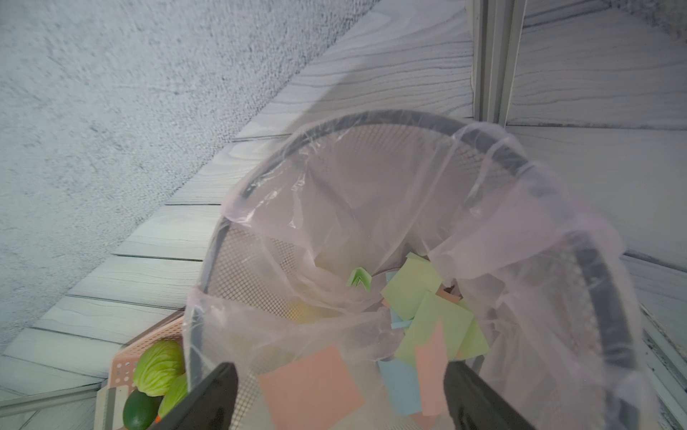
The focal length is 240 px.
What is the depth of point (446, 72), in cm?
25.6
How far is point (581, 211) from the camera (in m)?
0.098
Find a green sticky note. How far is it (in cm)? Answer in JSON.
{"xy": [416, 280], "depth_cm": 28.9}
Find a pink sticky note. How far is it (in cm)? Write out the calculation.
Position in the image: (311, 393)
Edge pixels: (270, 411), (352, 378)
Size in pixels = √((352 − 270)² + (411 − 378)²) = 88 px
Actual size ≈ 7.4 cm
Depth = focal length × actual size / size in pixels = 240 × 7.4 / 88 = 20.2 cm
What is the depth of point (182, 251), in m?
0.382
